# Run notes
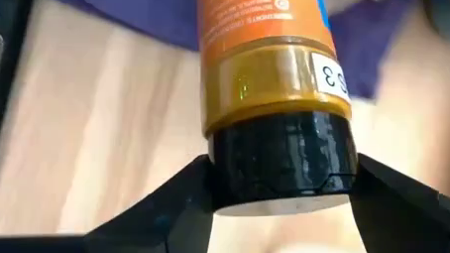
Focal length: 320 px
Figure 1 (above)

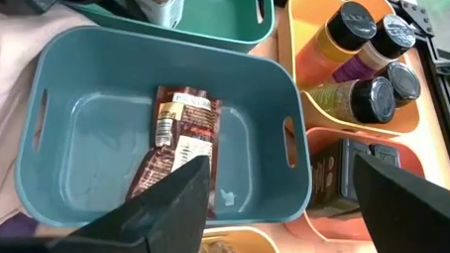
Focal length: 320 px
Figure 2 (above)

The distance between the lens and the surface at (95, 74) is 29.0 cm.
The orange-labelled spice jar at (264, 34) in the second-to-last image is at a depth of 9.0 cm.
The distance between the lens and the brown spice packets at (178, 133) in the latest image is 29.9 cm.
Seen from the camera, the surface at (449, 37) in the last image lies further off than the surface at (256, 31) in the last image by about 186.0 cm.
